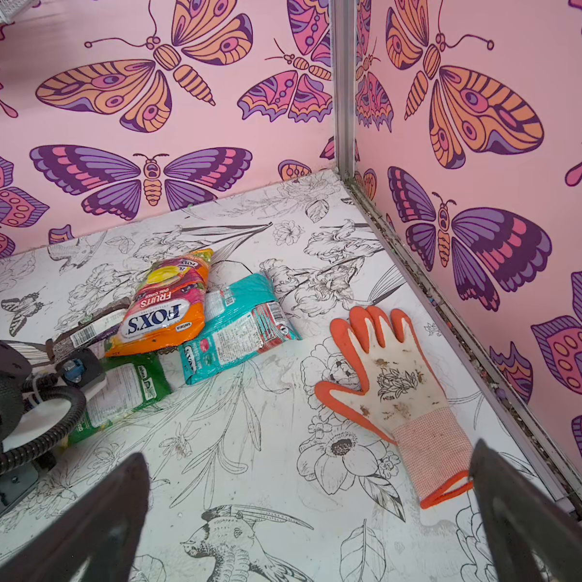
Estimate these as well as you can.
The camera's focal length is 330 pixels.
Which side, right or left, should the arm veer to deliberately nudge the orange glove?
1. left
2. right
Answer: 2
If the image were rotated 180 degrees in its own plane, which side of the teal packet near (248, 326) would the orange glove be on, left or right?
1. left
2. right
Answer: 1
